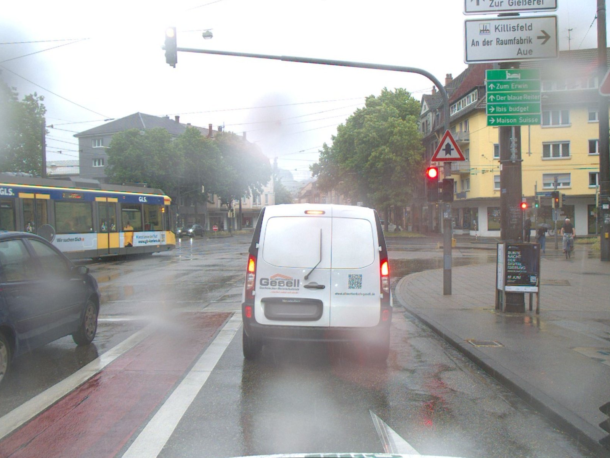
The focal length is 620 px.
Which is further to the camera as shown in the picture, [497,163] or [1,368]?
[497,163]

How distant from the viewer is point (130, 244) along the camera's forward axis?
28.5 m

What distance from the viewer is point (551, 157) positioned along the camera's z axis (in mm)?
11333

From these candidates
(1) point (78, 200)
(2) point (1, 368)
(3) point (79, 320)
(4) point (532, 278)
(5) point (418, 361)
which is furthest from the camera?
(1) point (78, 200)

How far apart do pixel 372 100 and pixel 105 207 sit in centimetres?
1803

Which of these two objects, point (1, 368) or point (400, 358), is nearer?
point (1, 368)

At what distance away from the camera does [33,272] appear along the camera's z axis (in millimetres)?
5749

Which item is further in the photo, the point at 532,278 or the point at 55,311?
the point at 532,278

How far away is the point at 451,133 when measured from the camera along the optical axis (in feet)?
48.2

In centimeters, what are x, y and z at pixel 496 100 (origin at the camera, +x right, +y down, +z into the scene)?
(356, -228, 1135)

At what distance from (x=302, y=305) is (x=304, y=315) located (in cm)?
10

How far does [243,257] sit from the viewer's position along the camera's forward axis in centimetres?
689

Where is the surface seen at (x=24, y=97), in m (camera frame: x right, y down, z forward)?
(-34.14, -15.29, 75.90)

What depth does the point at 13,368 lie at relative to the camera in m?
5.82

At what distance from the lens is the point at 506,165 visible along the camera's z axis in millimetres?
11609

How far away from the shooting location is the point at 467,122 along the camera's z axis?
38.5 ft

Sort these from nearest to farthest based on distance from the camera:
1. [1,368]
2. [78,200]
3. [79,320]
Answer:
[1,368]
[79,320]
[78,200]

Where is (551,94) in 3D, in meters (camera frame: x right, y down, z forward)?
(4.58, -2.39, 11.32)

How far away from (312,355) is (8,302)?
3.06 m

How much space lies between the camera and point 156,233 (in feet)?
100

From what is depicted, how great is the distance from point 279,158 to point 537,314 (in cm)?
644

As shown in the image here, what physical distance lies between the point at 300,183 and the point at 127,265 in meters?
18.7

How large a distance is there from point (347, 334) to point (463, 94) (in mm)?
6692
